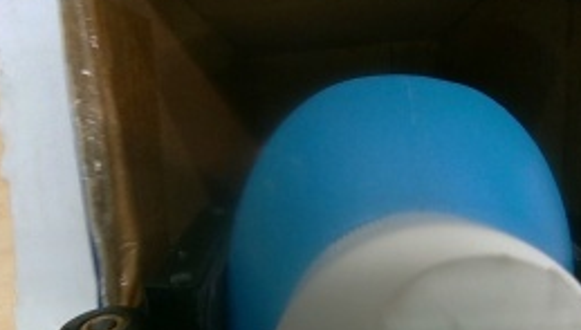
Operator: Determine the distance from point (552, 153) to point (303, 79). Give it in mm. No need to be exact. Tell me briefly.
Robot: Roughly 150 mm.
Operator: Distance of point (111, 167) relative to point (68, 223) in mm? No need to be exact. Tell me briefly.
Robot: ~206 mm
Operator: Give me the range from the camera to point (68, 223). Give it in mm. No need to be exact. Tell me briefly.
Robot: Close to 270 mm.
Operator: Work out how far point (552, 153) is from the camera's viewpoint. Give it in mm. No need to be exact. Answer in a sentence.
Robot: I'd estimate 108 mm.
